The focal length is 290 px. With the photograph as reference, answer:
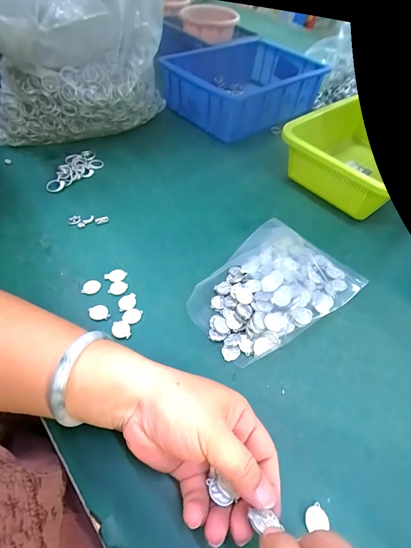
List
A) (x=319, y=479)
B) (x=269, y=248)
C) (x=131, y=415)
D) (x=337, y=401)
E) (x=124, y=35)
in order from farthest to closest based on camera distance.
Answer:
(x=124, y=35)
(x=269, y=248)
(x=337, y=401)
(x=319, y=479)
(x=131, y=415)

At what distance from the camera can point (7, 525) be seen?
0.464ft

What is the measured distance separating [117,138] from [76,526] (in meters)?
0.524

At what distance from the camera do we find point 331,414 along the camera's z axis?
260 mm

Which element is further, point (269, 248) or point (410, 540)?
point (269, 248)

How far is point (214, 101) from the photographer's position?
50.7 centimetres

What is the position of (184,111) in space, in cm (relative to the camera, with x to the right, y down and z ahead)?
(-4.1, -32.2, 58.1)

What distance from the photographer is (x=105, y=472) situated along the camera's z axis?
22.0cm

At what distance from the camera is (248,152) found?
0.533 metres

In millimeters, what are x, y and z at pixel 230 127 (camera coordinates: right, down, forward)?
(46, -267, 535)

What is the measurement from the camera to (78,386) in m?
0.199

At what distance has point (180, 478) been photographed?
7.98 inches

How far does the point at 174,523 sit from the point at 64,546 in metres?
0.071

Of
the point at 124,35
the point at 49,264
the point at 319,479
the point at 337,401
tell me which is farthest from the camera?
the point at 124,35

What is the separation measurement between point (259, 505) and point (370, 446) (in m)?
0.131

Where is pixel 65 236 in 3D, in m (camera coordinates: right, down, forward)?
(-0.173, -0.046, 0.363)

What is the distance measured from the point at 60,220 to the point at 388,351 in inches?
16.17

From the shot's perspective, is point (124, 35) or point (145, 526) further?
point (124, 35)

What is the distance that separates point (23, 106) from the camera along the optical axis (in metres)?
0.426

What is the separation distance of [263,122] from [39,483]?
609 mm

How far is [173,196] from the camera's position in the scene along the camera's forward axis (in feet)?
1.456

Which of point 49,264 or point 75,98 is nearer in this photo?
point 49,264

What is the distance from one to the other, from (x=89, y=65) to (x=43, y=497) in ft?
1.657
